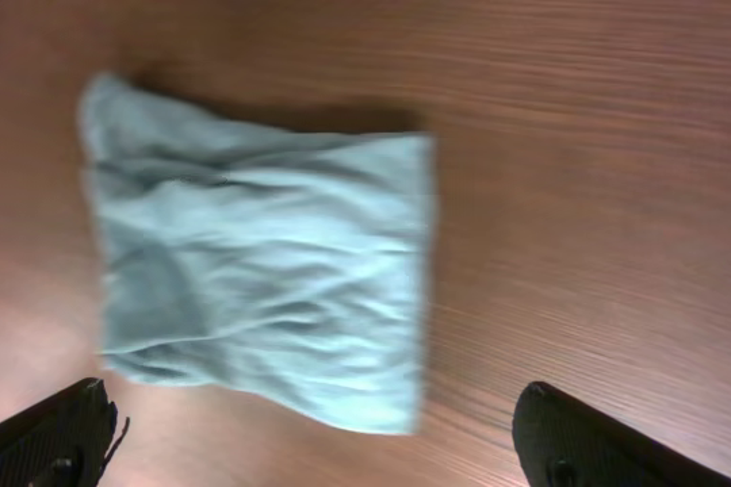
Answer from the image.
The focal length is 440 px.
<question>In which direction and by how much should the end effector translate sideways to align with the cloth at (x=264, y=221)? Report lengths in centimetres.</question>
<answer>left by 2.7 cm</answer>
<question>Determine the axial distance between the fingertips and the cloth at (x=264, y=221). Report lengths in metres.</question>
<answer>around 0.150 m</answer>
